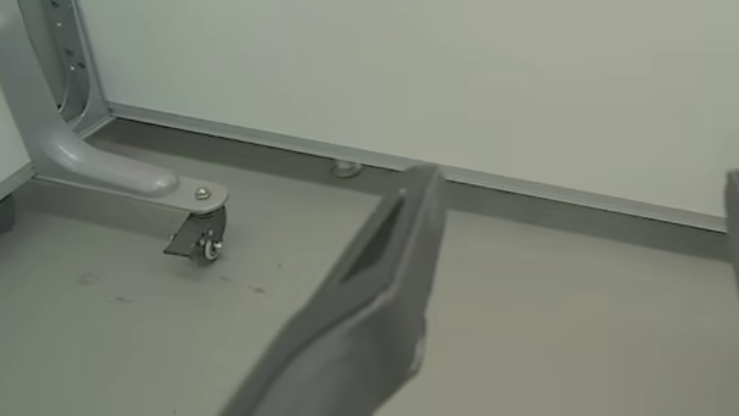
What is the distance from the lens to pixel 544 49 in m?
0.676

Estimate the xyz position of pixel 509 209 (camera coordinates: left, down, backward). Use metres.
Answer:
(-0.170, 0.004, -0.860)

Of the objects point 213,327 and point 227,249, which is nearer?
point 213,327

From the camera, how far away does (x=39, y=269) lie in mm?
845

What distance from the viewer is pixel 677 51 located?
61.8 cm

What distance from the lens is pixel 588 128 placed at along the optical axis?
70.7 cm

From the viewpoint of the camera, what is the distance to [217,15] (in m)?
0.806

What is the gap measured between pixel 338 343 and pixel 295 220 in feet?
2.612

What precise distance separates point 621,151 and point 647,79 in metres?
0.090

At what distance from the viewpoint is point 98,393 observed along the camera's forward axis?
0.712 metres

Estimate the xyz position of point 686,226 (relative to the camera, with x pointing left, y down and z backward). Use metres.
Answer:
(-0.380, 0.028, -0.805)

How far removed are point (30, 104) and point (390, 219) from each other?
78.0cm

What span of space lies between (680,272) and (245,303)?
46.5 cm

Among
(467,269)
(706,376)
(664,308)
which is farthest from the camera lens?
(467,269)

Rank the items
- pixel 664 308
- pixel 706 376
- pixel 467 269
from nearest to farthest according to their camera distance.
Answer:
pixel 706 376, pixel 664 308, pixel 467 269

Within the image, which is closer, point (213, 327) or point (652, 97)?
point (652, 97)

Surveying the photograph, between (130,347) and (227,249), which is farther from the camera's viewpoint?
(227,249)

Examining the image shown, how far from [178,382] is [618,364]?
40.4 cm

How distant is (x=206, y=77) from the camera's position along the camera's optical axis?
86.6 centimetres

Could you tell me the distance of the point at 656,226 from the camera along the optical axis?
810 millimetres

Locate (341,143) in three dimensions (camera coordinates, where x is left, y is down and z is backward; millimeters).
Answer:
(30, -75, -848)

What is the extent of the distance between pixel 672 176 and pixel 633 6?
0.640 ft

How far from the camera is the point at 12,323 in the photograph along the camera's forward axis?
2.590 feet
